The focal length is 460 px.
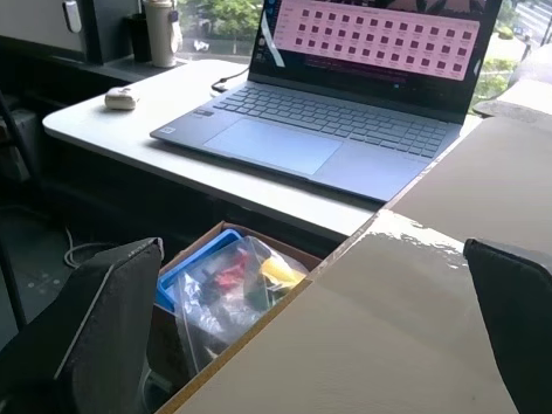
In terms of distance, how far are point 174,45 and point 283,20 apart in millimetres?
425

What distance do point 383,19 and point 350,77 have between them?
78 millimetres

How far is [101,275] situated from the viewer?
75mm

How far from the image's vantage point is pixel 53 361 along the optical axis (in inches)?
2.37

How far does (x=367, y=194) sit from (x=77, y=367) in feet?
1.173

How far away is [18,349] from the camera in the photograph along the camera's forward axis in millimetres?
63

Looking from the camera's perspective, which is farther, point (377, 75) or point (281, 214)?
point (377, 75)

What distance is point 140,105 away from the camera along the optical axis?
1.913ft

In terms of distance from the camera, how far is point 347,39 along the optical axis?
592mm

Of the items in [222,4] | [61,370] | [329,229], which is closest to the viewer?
[61,370]

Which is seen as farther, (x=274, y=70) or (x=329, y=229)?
(x=274, y=70)

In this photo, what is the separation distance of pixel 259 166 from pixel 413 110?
236mm

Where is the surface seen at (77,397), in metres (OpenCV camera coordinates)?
(-0.027, 0.026, 0.061)

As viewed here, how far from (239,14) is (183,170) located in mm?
571

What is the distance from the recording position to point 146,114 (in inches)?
22.09

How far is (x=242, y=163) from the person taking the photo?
45.3 centimetres

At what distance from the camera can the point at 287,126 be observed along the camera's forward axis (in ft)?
1.698

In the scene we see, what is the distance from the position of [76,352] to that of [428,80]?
568mm

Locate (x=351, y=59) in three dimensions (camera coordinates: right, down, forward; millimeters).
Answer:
(95, -187, 593)

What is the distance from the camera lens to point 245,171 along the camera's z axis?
0.443 m

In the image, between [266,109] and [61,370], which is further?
[266,109]

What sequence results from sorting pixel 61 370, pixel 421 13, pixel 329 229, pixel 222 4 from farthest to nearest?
pixel 222 4
pixel 421 13
pixel 329 229
pixel 61 370

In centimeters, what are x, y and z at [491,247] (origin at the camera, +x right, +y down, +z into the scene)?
(4.4, 0.8, 9.4)
